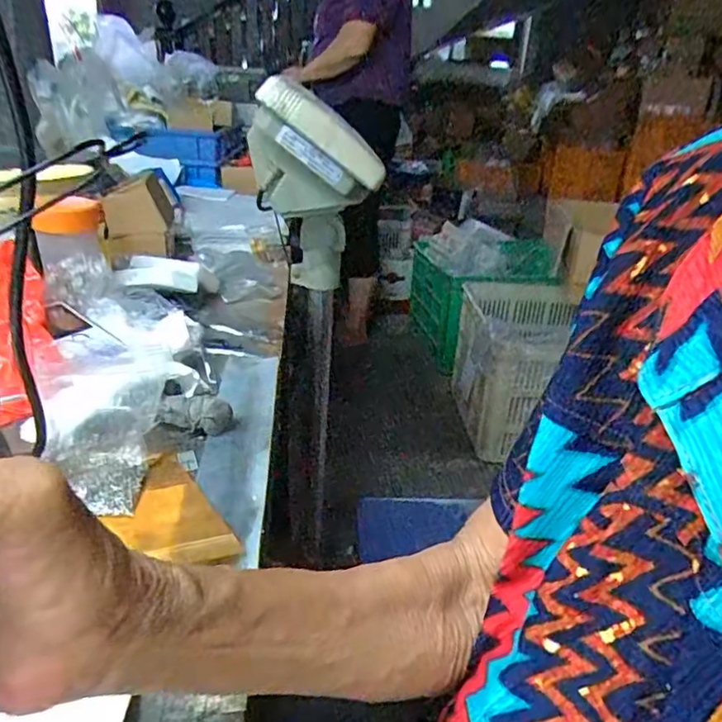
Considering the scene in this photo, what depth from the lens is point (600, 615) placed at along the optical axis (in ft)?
0.663

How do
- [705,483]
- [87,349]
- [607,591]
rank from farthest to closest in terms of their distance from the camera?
[87,349] > [607,591] > [705,483]

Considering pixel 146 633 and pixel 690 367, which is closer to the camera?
pixel 690 367

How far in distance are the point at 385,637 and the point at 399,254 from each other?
2.561 m

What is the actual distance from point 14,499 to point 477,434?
1545 mm

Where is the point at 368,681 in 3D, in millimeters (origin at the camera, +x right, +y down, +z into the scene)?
(3, 136, 248)

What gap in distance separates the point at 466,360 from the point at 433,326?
49.3 centimetres

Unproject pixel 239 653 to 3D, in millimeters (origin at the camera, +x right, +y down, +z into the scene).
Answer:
(-44, 106, 210)

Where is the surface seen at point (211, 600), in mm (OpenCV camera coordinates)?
(-51, 82, 199)

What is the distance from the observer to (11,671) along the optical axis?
0.160 meters

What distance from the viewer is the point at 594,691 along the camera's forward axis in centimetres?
19.7

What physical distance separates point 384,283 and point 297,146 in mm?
1925

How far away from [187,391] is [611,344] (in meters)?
0.426

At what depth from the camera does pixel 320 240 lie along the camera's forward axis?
76.9cm

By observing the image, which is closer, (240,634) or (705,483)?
(705,483)

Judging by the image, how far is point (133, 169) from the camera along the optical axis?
5.373 ft

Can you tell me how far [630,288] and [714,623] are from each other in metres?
0.111

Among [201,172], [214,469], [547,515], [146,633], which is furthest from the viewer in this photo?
[201,172]

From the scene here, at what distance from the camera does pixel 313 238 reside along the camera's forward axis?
770mm

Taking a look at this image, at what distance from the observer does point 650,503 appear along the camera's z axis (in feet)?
0.632

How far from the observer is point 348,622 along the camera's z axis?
24.3 centimetres

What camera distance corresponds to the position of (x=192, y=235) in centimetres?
102.9
